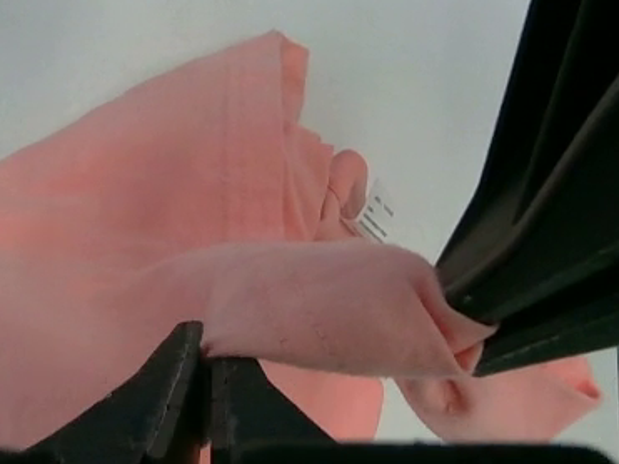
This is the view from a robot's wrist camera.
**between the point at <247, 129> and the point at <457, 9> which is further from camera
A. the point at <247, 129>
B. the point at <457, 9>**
B

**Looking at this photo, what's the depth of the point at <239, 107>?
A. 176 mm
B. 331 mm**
B

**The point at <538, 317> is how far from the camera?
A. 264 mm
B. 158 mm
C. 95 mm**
C

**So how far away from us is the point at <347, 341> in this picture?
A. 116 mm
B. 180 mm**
A

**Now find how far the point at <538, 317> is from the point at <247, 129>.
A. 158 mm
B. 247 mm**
B

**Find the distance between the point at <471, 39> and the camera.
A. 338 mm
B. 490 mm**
B

